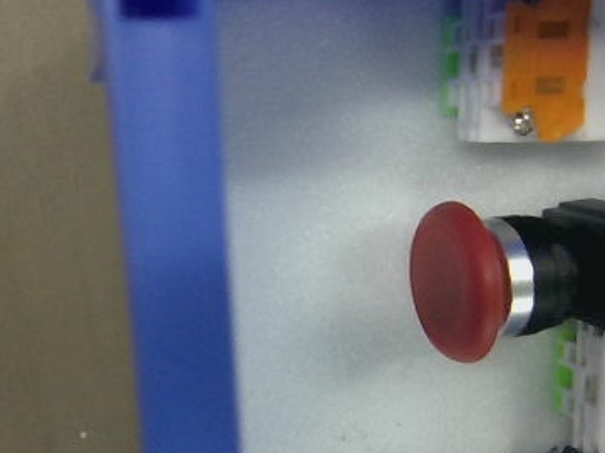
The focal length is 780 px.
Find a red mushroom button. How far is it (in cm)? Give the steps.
Location: (470, 282)
Opposite edges: (460, 203), (460, 361)
Size in pixels = 361 - 203 = 158 px
Physical size ≈ 4.4 cm
Distance from the camera = focal length × physical size / size in pixels = 780 × 4.4 / 158 = 21.7 cm
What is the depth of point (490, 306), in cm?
20.3
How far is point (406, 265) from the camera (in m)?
0.243
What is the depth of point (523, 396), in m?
0.254
